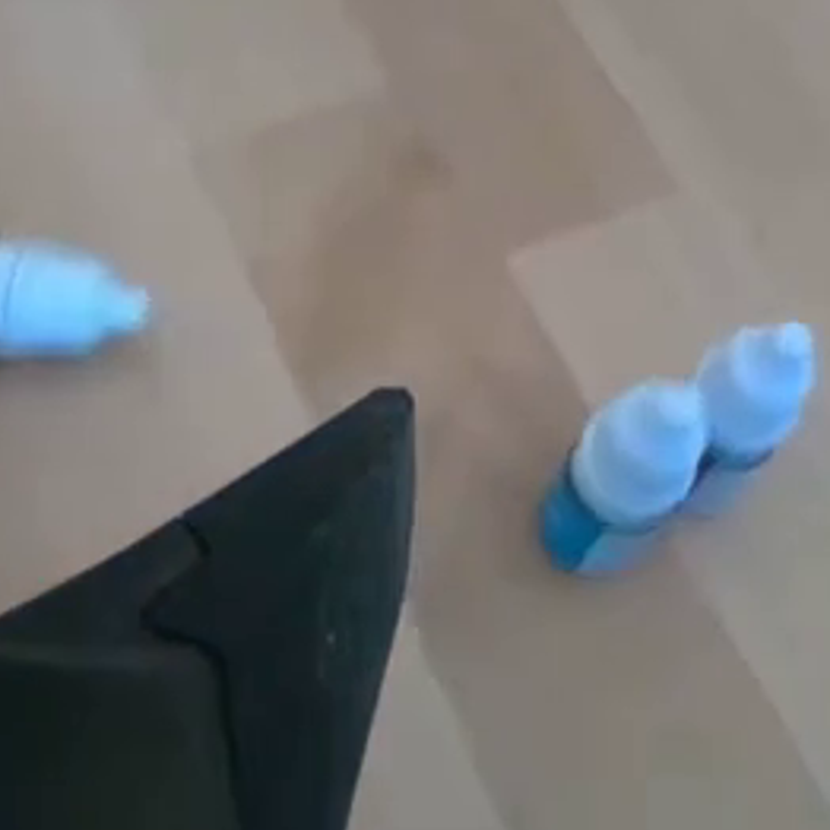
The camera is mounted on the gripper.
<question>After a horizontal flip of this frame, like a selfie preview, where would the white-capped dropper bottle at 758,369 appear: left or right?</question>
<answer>Left.</answer>
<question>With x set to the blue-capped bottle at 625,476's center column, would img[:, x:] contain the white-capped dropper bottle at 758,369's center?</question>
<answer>Yes.</answer>
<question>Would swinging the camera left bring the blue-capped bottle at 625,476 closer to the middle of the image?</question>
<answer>No.</answer>
